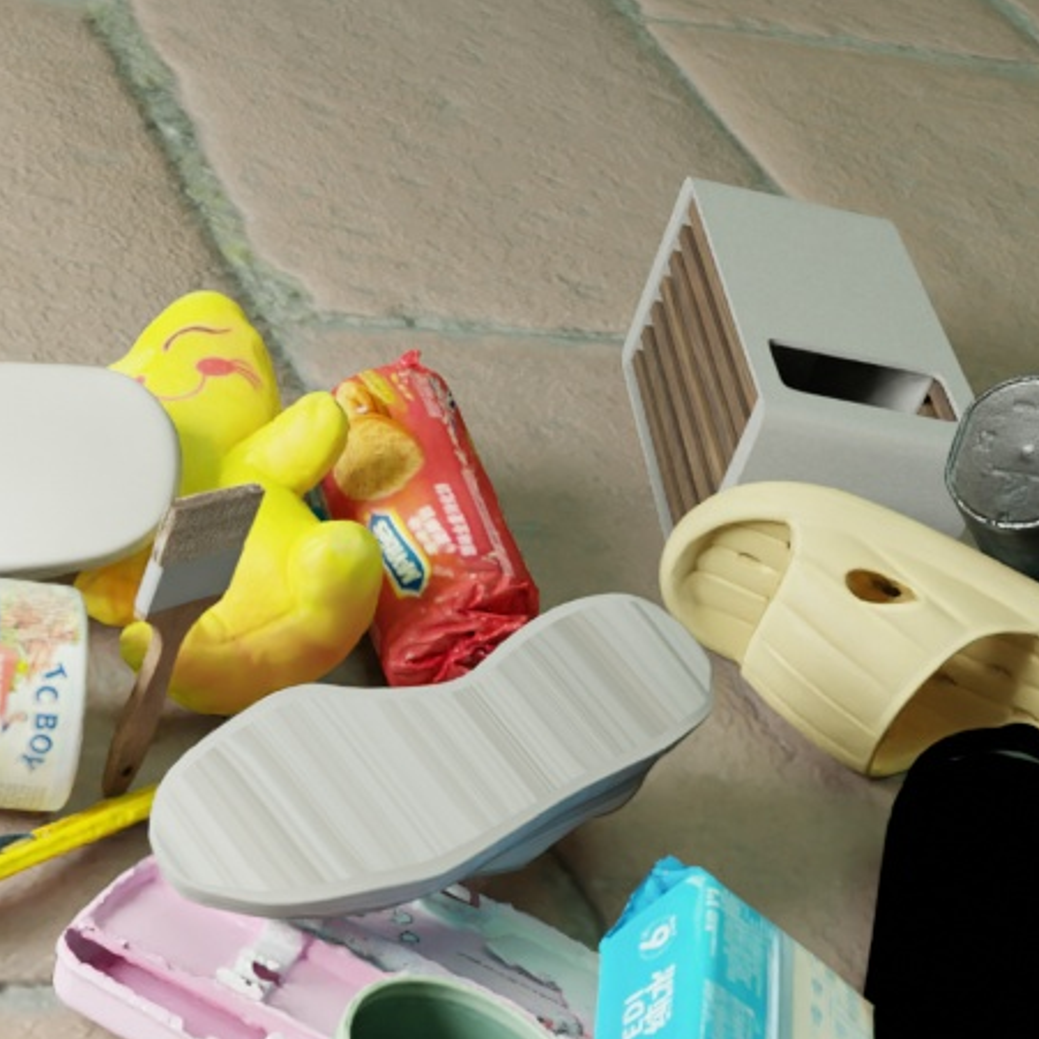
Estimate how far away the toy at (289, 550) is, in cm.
89.2
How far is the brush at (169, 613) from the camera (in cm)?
77.5
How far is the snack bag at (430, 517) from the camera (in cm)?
92.4
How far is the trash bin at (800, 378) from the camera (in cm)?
106.9
